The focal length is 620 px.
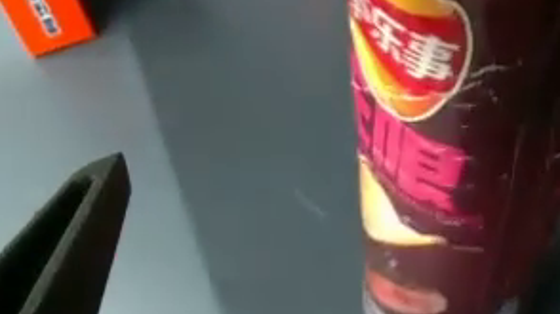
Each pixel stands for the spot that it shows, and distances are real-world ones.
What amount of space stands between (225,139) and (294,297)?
0.11 metres

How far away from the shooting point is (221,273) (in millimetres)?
295

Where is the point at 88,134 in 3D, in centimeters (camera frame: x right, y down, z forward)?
(-10.9, -1.2, 36.7)

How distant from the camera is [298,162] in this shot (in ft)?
1.08

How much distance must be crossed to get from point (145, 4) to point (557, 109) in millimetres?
351

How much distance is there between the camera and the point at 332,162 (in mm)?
327

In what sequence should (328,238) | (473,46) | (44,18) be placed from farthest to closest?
1. (44,18)
2. (328,238)
3. (473,46)

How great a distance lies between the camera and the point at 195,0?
43.4cm

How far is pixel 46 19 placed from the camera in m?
0.38

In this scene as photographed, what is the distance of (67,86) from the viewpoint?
0.40m

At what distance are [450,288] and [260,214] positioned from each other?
0.14 meters

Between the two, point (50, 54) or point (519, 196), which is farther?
point (50, 54)

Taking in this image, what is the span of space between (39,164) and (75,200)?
0.877ft

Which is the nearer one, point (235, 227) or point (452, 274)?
point (452, 274)

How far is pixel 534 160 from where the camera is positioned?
0.15m

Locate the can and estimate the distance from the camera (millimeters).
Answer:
(486, 101), 131 millimeters

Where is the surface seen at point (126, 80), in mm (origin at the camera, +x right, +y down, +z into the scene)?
(-93, -46, 393)

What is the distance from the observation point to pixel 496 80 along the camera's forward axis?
0.413ft
